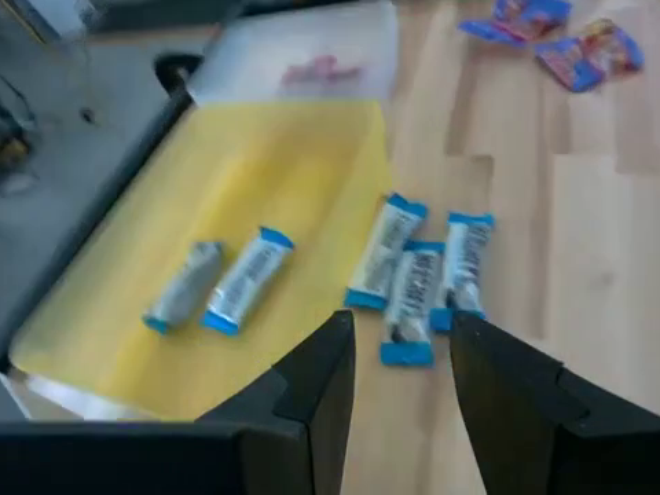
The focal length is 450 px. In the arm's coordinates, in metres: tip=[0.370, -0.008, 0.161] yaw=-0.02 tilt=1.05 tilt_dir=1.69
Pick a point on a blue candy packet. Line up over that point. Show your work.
Blue candy packet: at (596, 55)
Where the gripper would land: (454, 479)
Gap right in the image ≈ 0.166 m
Gap up in the image ≈ 0.328 m
Image right, in the arm's axes = (cos(yaw), sin(yaw)) = (cos(-0.02), sin(-0.02)) = (1.000, -0.020)
Image up, in the arm's axes = (-sin(yaw), cos(yaw)) = (0.020, 1.000)
Move = gap right × image right + gap up × image up = 0.166 × (1.000, -0.020) + 0.328 × (0.020, 1.000) = (0.173, 0.325) m
New position = tip + move = (0.370, -0.008) + (0.173, 0.325) = (0.543, 0.317) m
Distance to move = √(0.173² + 0.325²) = 0.368 m
Lined up before the move (within 0.02 m)? 0.368 ≥ 0.02, so no
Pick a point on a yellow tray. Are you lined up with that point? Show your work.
Yellow tray: at (274, 165)
Where the gripper would land: (454, 479)
Gap right in the image ≈ -0.136 m
Gap up in the image ≈ 0.277 m
Image right, in the arm's axes = (cos(yaw), sin(yaw)) = (cos(-0.02), sin(-0.02)) = (1.000, -0.020)
Image up, in the arm's axes = (-sin(yaw), cos(yaw)) = (0.020, 1.000)
Move = gap right × image right + gap up × image up = -0.136 × (1.000, -0.020) + 0.277 × (0.020, 1.000) = (-0.130, 0.280) m
New position = tip + move = (0.370, -0.008) + (-0.130, 0.280) = (0.240, 0.272) m
Distance to move = √((-0.130)² + 0.280²) = 0.309 m
Lined up (within 0.02 m)? 0.309 ≥ 0.02, so no
